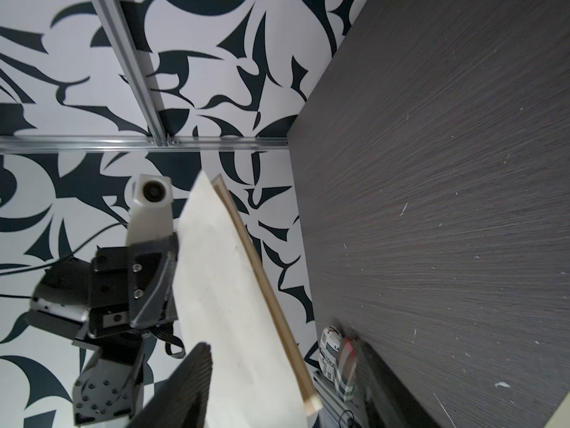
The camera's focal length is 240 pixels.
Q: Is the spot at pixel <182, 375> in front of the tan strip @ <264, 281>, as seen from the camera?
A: yes
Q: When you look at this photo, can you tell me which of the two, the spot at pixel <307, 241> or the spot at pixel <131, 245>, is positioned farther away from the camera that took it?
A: spot at pixel <307, 241>
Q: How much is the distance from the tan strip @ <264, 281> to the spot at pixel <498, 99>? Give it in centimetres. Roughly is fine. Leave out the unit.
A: 29
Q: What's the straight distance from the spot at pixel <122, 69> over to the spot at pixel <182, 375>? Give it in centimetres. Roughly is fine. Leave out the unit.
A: 55
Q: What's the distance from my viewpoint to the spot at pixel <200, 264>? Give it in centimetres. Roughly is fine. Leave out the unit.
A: 16
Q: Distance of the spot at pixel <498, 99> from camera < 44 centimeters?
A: yes
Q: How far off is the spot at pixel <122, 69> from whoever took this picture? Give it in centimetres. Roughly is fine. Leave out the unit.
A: 45
